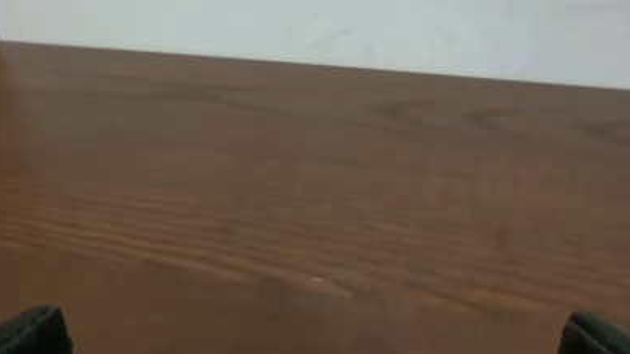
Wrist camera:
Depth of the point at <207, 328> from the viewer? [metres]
0.303 metres

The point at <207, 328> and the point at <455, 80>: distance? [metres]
0.411 metres

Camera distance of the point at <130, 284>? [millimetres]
329 millimetres

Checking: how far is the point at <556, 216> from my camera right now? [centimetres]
39.1 centimetres

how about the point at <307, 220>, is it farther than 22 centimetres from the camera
Yep

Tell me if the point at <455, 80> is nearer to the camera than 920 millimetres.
Yep

